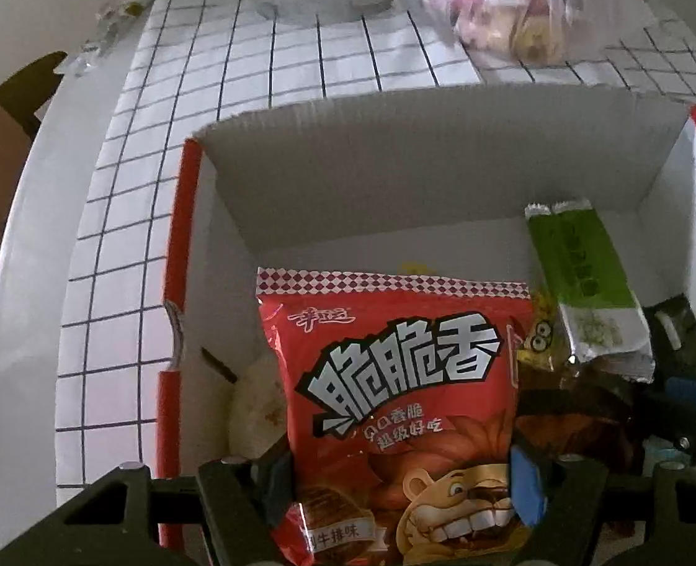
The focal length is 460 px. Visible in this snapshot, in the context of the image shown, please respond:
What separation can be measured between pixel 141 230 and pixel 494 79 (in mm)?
314

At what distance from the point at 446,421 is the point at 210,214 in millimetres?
145

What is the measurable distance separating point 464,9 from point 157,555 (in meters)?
0.430

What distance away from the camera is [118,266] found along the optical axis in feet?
1.030

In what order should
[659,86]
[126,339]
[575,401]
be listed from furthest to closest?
[659,86], [126,339], [575,401]

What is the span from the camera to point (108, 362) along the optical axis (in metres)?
0.279

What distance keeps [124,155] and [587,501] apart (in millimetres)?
418

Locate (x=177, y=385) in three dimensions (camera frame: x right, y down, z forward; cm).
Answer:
(-6.3, 3.6, 15.9)

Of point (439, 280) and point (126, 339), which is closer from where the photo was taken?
point (439, 280)

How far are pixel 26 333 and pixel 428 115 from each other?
1.068 feet

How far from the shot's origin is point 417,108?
21.4 centimetres

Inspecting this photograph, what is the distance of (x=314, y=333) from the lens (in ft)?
0.444

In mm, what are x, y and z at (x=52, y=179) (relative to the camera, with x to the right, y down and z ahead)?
(-290, -106, 380)

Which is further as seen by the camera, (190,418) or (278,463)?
(190,418)

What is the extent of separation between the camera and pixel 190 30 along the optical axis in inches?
18.46

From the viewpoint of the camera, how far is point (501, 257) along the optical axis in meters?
0.278

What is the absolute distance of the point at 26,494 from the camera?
24.2 cm

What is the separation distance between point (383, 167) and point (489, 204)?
76 mm

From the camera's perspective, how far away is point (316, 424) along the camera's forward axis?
126 mm

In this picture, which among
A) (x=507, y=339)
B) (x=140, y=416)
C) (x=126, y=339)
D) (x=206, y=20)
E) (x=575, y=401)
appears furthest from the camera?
(x=206, y=20)

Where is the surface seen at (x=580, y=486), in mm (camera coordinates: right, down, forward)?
(46, 40, 78)

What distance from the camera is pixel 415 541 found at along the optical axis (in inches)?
4.66

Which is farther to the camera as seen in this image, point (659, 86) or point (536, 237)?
point (659, 86)
